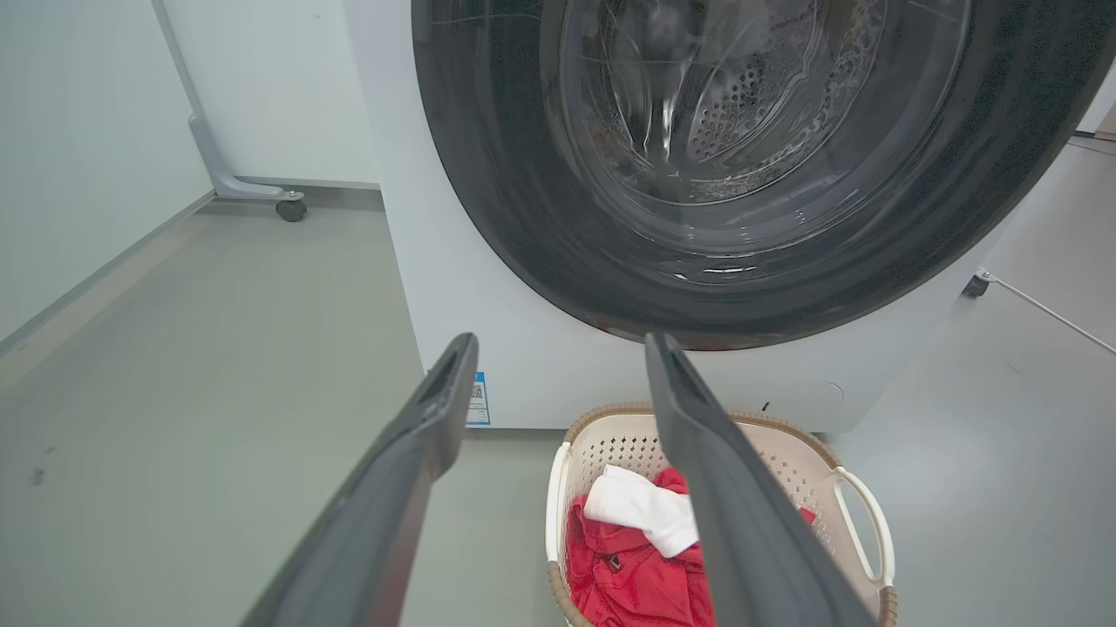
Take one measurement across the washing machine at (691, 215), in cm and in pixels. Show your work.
True span ≈ 56.3 cm
Opposite edges: (387, 215), (1008, 215)
Apparent span = 1008 - 387 = 621 px
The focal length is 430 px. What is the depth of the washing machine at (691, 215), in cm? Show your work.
Depth = focal length × true span / apparent span = 430 × 56.3 / 621 = 39.0 cm
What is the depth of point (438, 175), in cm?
36.8
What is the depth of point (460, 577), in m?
0.486
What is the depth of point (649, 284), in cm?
42.0
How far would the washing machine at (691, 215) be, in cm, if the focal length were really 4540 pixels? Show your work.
Depth = focal length × true span / apparent span = 4540 × 56.3 / 621 = 411.6 cm
